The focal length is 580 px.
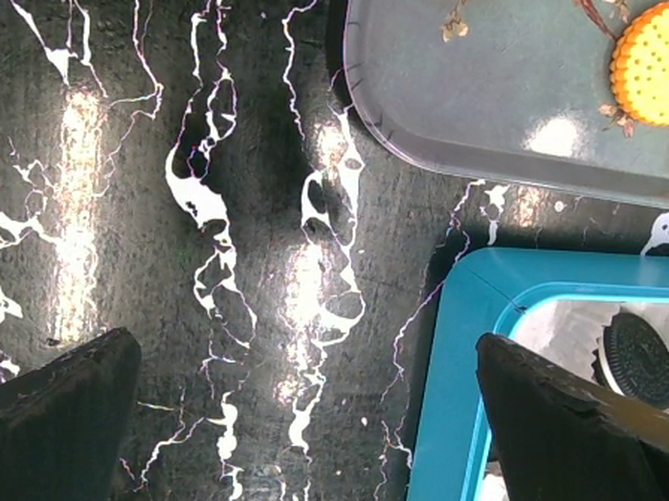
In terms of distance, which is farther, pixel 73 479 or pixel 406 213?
pixel 406 213

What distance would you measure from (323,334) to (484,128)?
4.35 inches

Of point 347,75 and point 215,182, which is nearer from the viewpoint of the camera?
point 347,75

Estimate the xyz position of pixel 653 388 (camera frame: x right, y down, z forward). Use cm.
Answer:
(14.1, 6.1, 25.8)

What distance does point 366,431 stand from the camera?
27.5 cm

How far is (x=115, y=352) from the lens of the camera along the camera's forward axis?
128 millimetres

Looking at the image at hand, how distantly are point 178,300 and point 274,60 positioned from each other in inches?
4.09

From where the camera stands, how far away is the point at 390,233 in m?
0.250

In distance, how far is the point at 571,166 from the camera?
0.822 feet

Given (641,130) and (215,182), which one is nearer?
(215,182)

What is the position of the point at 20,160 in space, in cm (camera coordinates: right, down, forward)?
(-11.8, -3.4, 21.5)

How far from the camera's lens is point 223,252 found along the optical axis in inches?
9.40

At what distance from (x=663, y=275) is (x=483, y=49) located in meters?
0.118

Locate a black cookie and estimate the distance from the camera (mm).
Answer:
(642,360), 261 mm

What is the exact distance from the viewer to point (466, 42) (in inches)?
9.04

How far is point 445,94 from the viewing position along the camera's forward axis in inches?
9.22

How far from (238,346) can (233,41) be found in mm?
125

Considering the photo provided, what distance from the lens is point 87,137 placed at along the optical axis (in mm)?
217
